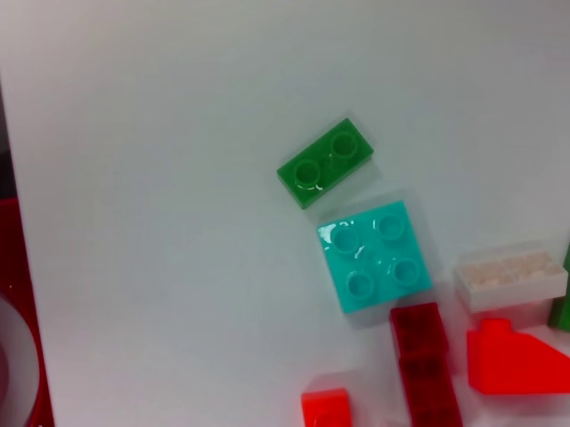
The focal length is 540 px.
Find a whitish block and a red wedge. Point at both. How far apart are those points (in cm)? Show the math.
Whitish block: at (509, 277), depth ≈ 17.8 cm
Red wedge: at (517, 360), depth ≈ 17.4 cm
Gap across the image ≈ 2.6 cm
Depth gap = 17.8 - 17.4 = 0.4 cm
Total distance = sqrt(gap across the image^2 + depth gap^2) = sqrt(2.6^2 + 0.4^2) = 2.6 cm
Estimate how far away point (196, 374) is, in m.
0.188
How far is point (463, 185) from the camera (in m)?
0.192
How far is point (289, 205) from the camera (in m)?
0.193
